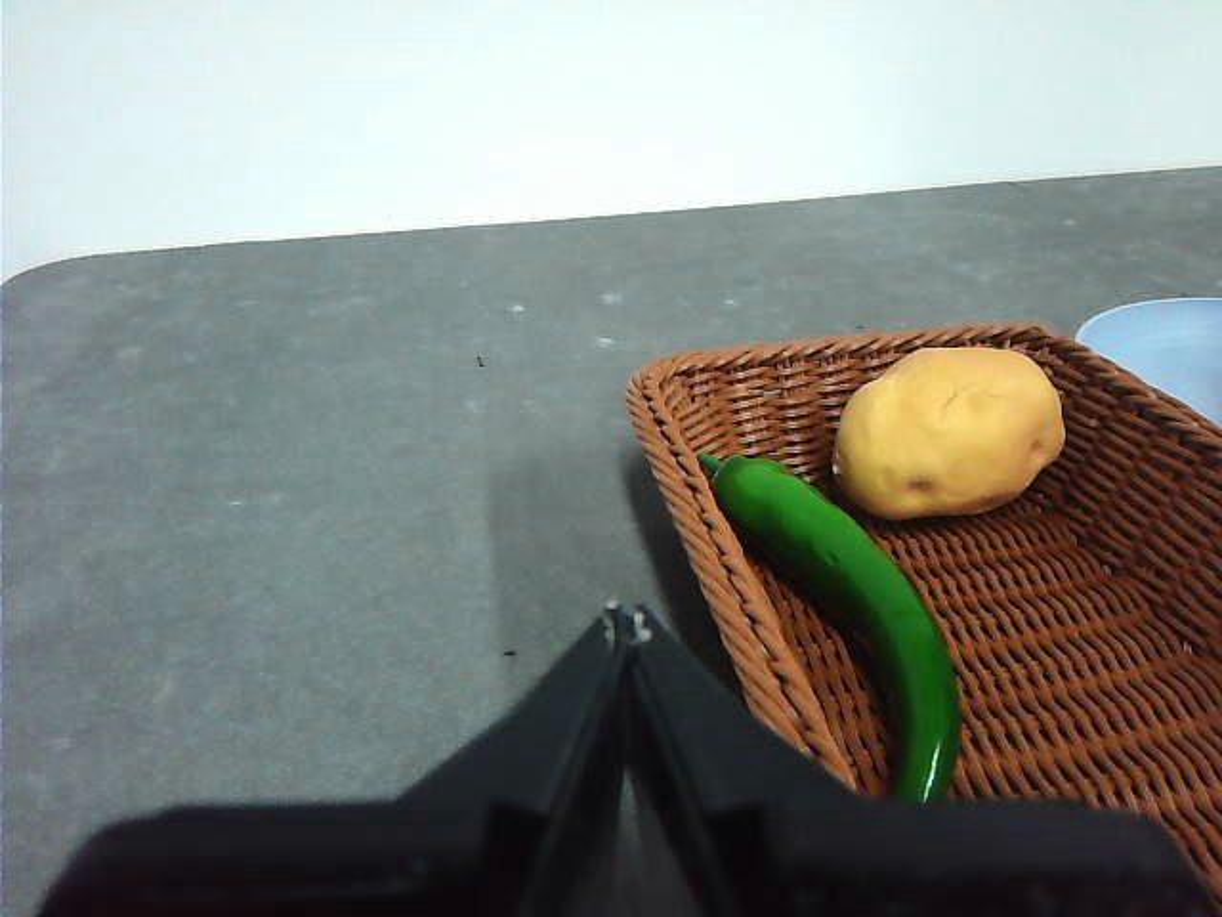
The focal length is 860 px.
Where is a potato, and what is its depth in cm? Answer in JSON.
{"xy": [957, 428], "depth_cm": 30.7}
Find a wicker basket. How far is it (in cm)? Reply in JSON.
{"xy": [1075, 597], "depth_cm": 30.4}
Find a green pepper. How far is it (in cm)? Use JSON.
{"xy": [783, 516], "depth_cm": 30.2}
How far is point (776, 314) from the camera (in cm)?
56.1
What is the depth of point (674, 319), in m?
0.558
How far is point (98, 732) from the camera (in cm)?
27.5
